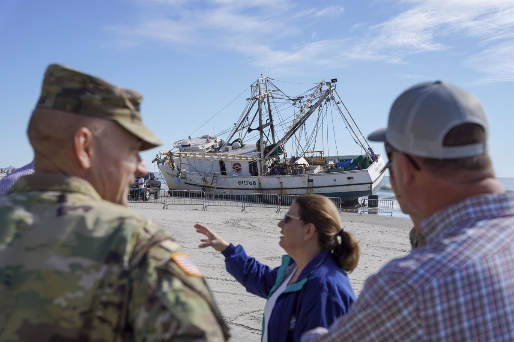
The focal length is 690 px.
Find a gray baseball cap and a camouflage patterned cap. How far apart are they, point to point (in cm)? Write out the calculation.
Gray baseball cap: pixel (432, 121), depth ≈ 133.1 cm
Camouflage patterned cap: pixel (94, 101), depth ≈ 134.4 cm
Difference across the image ≈ 65.5 cm
Depth difference = 134.4 − 133.1 = 1.3 cm
Total distance = √(difference across the image² + depth difference²) = √(65.5² + 1.3²) = 65.5 cm
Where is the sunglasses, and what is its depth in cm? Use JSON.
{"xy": [390, 156], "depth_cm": 141.7}
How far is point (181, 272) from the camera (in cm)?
131.8
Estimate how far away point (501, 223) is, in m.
1.323
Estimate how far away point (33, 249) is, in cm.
132.4
